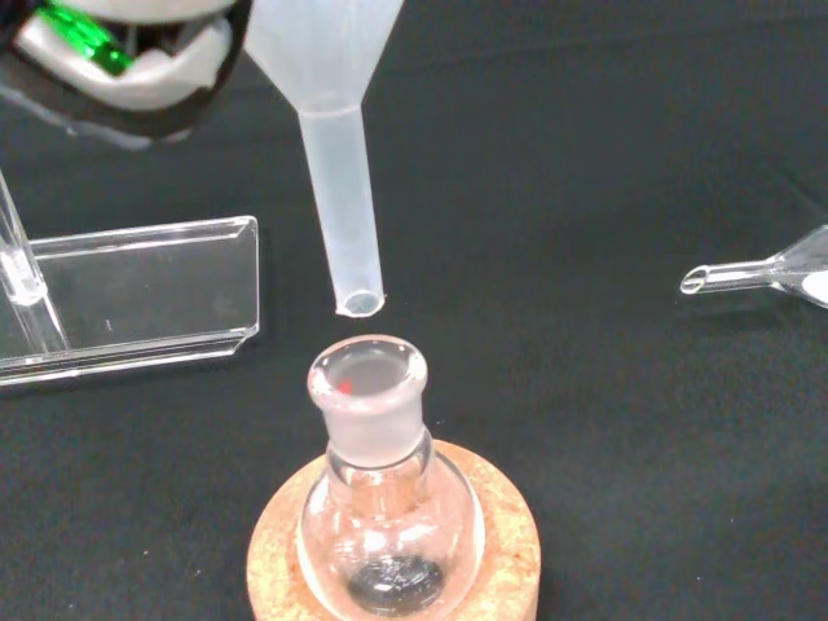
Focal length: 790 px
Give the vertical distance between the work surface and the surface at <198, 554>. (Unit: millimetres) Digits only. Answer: 0
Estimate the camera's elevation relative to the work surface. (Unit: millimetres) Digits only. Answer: 210
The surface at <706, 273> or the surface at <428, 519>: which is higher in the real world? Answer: surface at <428, 519>
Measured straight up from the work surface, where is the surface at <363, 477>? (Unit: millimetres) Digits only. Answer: 63
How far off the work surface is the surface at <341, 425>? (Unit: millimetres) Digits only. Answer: 80
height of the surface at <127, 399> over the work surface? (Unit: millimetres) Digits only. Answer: 0
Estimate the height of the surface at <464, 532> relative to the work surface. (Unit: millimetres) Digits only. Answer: 41
